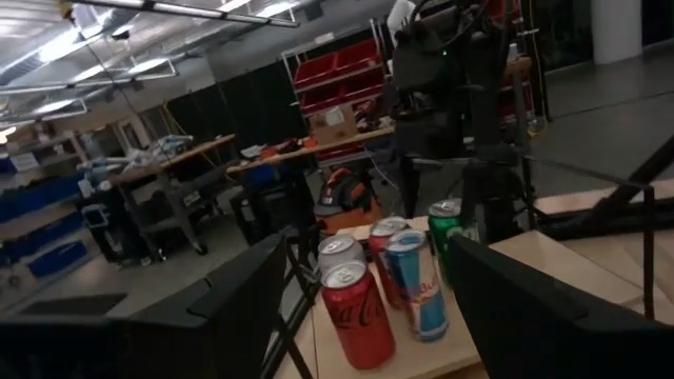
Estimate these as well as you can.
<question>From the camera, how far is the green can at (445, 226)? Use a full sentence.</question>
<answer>The scene depth at the green can at (445, 226) is 45.9 cm.</answer>
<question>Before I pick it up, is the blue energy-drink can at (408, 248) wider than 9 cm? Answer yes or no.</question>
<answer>No.</answer>
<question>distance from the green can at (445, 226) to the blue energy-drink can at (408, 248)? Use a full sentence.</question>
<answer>The estimated distance from the blue energy-drink can at (408, 248) to the green can at (445, 226) is 9.7 cm.</answer>
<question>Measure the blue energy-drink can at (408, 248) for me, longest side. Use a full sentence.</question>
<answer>End to end, the blue energy-drink can at (408, 248) spans about 13.9 cm.</answer>
